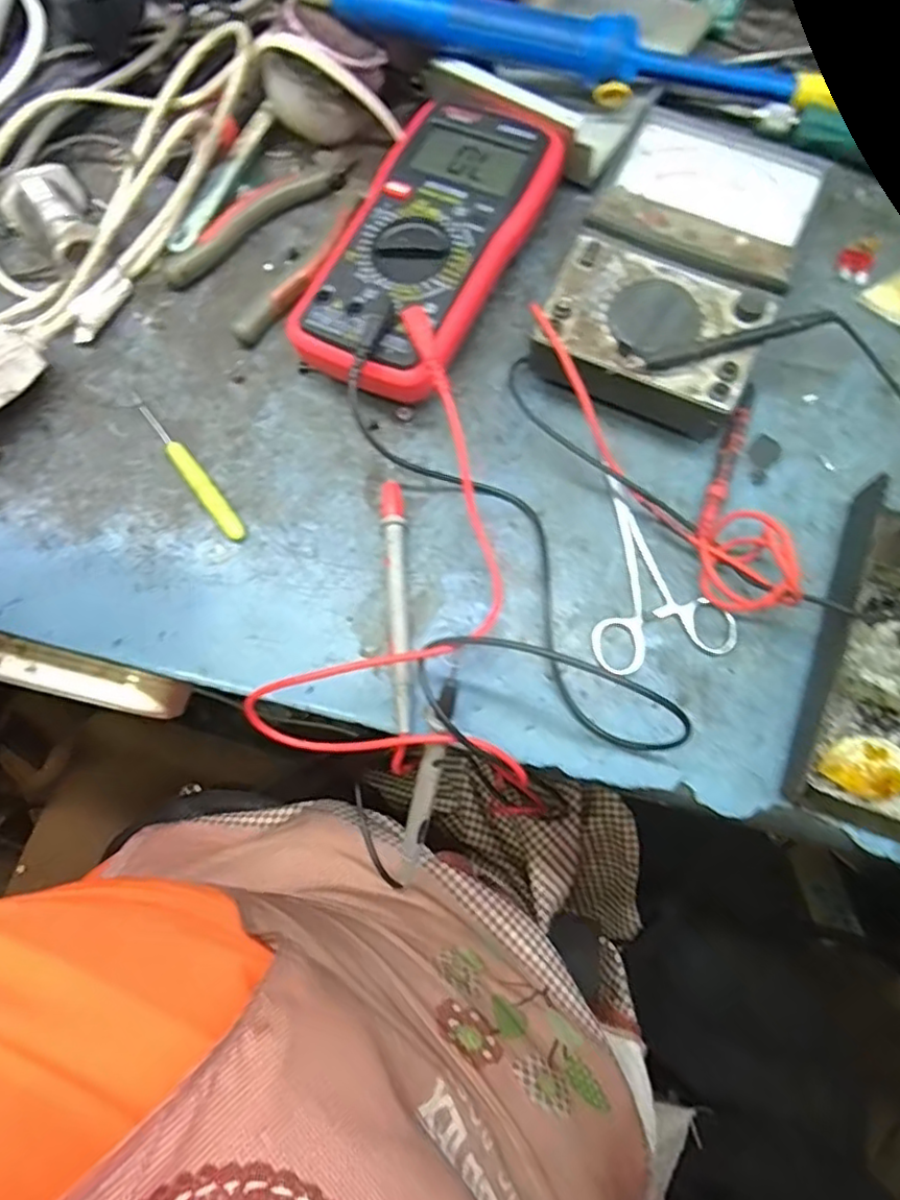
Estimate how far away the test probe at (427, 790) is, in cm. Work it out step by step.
Opposite edges: (454, 672), (401, 883)
Physical span across the view ≈ 10.6 cm
Span in pixels = √((454 - 401)² + (883 - 672)²) = 218 px
Focal length ≈ 680 px
Depth = focal length · physical span / span in pixels = 680 · 10.6 / 218 = 33.1 cm
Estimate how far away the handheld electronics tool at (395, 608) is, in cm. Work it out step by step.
Opposite edges: (391, 480), (402, 761)
Physical span across the view ≈ 14.0 cm
Span in pixels = √((402 - 391)² + (761 - 480)²) = 281 px
Depth = focal length · physical span / span in pixels = 680 · 14.0 / 281 = 33.9 cm
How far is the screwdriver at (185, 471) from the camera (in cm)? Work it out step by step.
Opposite edges: (139, 401), (242, 541)
Physical span across the view ≈ 9.4 cm
Span in pixels = √((242 - 139)² + (541 - 401)²) = 174 px
Depth = focal length · physical span / span in pixels = 680 · 9.4 / 174 = 36.7 cm
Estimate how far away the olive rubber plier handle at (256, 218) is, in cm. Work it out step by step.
Opposite edges: (164, 279), (339, 162)
Physical span across the view ≈ 12.7 cm
Span in pixels = √((339 - 164)² + (279 - 162)²) = 211 px
Depth = focal length · physical span / span in pixels = 680 · 12.7 / 211 = 40.9 cm
